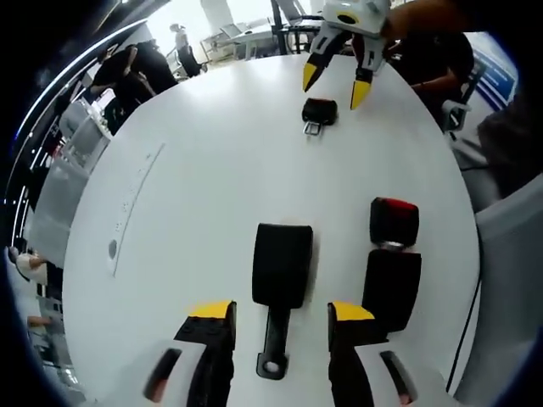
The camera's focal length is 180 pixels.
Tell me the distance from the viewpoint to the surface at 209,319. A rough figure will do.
Maybe 8 cm.
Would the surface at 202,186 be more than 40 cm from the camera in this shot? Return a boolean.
false
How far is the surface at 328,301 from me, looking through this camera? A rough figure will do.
16 cm, roughly.
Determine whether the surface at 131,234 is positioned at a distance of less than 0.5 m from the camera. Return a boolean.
true
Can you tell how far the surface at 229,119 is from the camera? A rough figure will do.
The surface at 229,119 sits about 29 cm away.
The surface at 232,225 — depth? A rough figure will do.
Around 21 cm.
